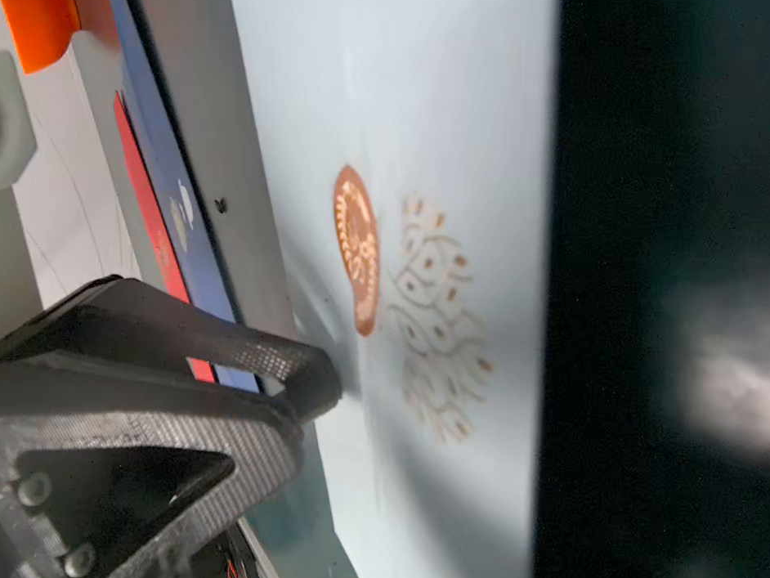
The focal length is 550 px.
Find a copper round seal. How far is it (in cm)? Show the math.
Location: (351, 202)
Edges: (347, 166), (372, 331)
Apparent size = sqrt((372 - 347)^2 + (331 - 166)^2) = 167 px
Physical size: about 3.2 cm
Depth = focal length * physical size / apparent size = 550 * 3.2 / 167 = 10.5 cm
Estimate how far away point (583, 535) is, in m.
0.076
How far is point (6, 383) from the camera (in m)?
0.125
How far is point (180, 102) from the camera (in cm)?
22.4
